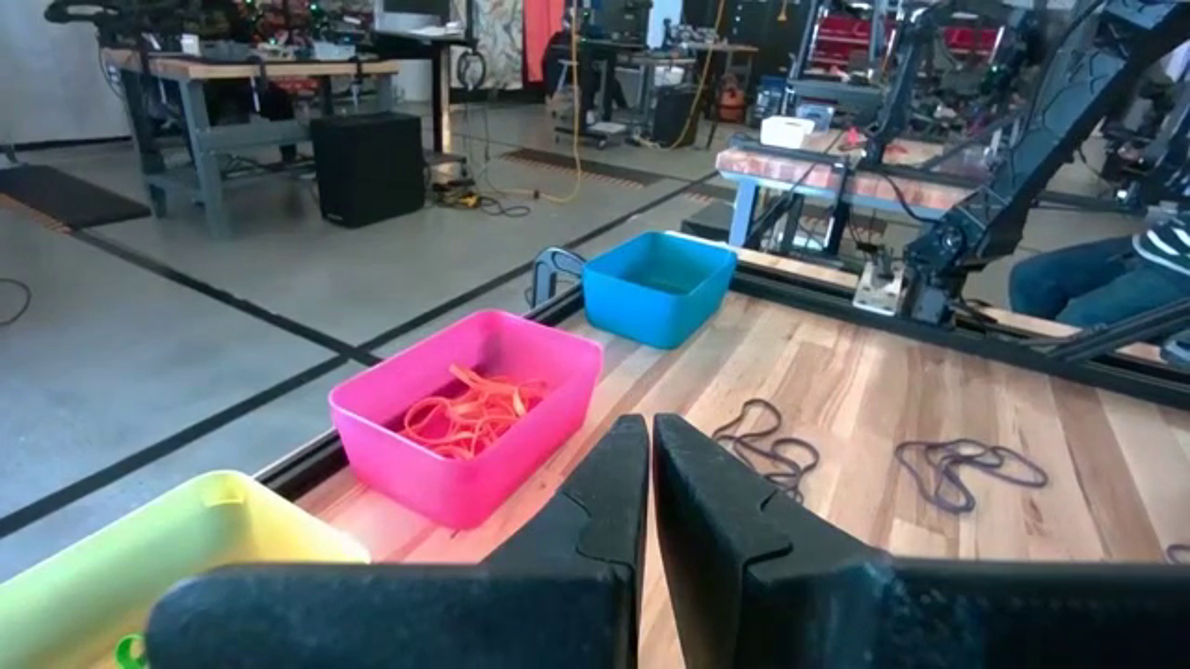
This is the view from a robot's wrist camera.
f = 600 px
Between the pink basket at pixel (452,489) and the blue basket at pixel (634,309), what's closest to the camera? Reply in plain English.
The pink basket is in front.
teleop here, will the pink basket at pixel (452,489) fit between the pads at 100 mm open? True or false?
False.
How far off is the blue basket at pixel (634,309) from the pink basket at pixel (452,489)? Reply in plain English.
That's roughly 318 mm.
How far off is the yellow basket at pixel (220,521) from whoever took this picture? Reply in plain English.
I'd estimate 335 mm.
